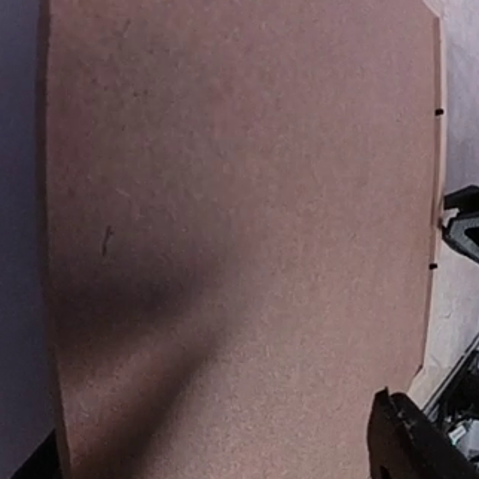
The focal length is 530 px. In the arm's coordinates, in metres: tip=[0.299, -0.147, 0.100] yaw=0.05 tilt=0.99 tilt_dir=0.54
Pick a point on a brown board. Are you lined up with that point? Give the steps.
Brown board: at (243, 79)
Going straight down, the gripper lands at: (187, 401)
Offset right in the picture ≈ 0.034 m
Offset up in the picture ≈ 0.069 m
Picture right, in the arm's axes = (cos(yaw), sin(yaw)) = (cos(0.05), sin(0.05)) = (0.999, 0.050)
Picture up, in the arm's axes = (-sin(yaw), cos(yaw)) = (-0.050, 0.999)
Move = offset right × picture right + offset up × picture up = 0.034 × (0.999, 0.050) + 0.069 × (-0.050, 0.999) = (0.031, 0.071) m
Target = tip + move = (0.299, -0.147) + (0.031, 0.071) = (0.330, -0.076) m
Distance to move = √(0.031² + 0.071²) = 0.077 m
Lined up (within 0.02 m)? 0.077 ≥ 0.02, so no
